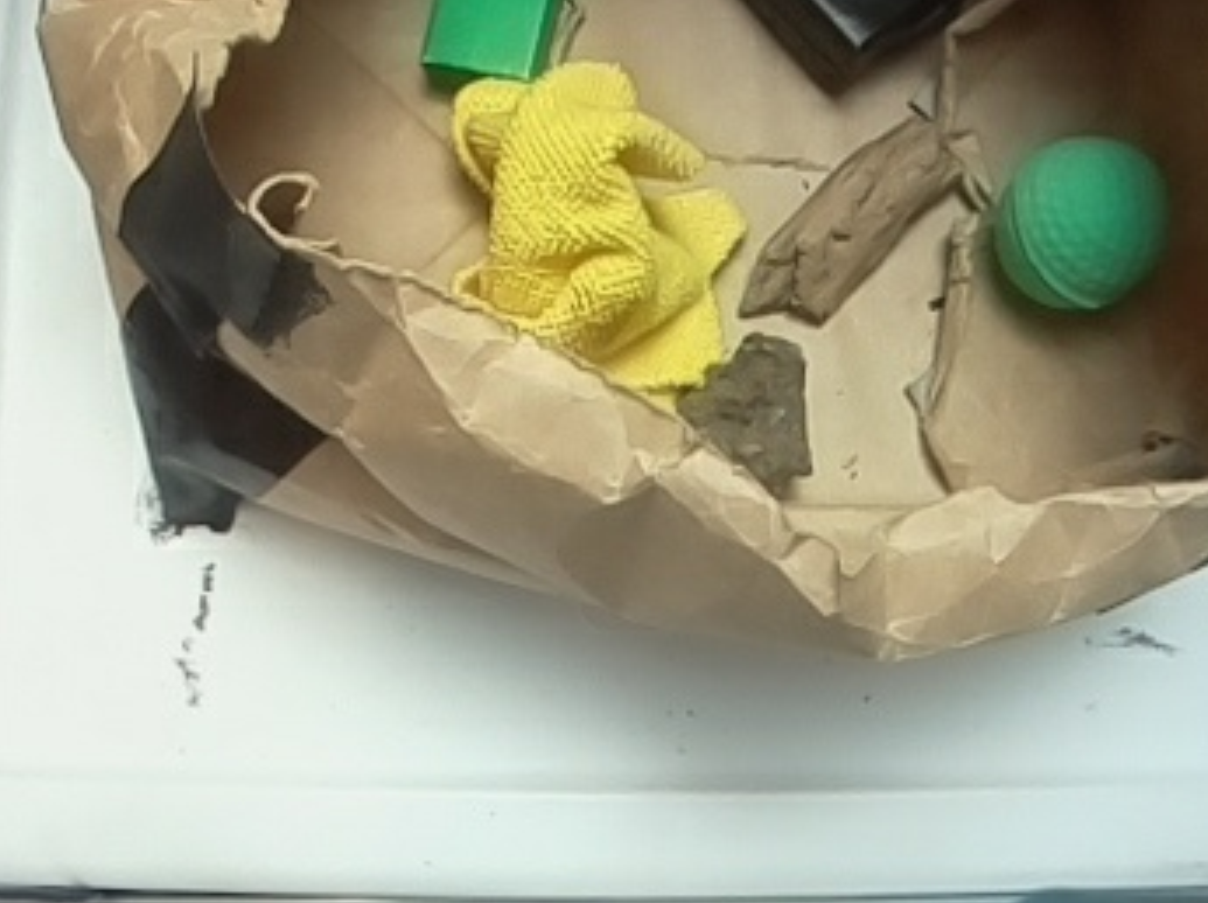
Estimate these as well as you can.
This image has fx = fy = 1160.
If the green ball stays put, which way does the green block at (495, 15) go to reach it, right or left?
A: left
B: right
B
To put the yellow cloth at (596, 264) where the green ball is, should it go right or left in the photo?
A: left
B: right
B
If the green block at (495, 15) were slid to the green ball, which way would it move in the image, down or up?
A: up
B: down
B
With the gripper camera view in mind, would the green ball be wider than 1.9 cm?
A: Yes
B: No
A
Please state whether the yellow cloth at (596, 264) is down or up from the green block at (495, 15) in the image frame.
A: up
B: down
B
